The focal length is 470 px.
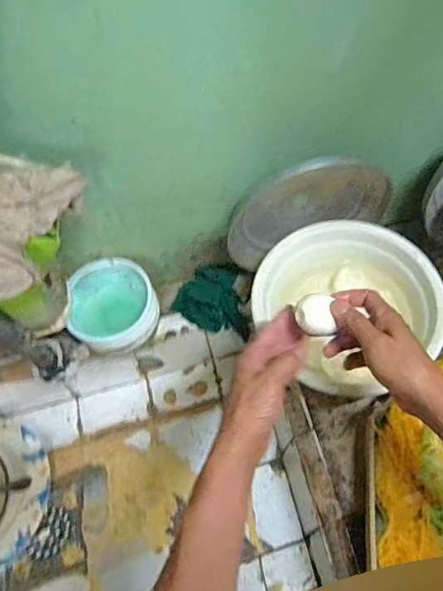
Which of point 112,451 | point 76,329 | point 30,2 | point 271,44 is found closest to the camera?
point 30,2

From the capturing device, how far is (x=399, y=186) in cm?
63.2

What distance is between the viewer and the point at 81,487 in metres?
0.73

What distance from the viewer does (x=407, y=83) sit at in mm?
543

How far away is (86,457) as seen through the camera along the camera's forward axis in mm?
752

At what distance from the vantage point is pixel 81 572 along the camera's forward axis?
26.85 inches

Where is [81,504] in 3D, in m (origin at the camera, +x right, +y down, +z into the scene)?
(-0.193, 0.295, 0.724)

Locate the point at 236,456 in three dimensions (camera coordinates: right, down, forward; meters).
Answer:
(0.016, 0.138, 0.421)

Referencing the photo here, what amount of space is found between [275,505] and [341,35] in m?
0.61

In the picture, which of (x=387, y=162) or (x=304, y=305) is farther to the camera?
(x=387, y=162)

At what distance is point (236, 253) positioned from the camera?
2.159 ft

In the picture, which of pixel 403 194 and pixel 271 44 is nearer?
pixel 271 44

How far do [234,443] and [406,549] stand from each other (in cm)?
23.8

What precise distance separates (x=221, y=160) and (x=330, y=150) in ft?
0.45

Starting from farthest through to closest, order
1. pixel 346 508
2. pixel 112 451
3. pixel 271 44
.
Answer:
pixel 112 451 → pixel 346 508 → pixel 271 44

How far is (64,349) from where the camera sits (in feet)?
1.99

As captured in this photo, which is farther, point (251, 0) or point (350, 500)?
point (350, 500)

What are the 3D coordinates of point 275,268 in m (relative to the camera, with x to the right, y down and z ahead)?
(0.078, -0.038, 0.647)

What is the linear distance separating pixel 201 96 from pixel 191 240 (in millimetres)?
235

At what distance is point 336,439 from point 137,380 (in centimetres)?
33.7

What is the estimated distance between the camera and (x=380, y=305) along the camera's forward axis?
18.36 inches

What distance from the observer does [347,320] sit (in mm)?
453

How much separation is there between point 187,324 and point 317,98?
1.243 ft
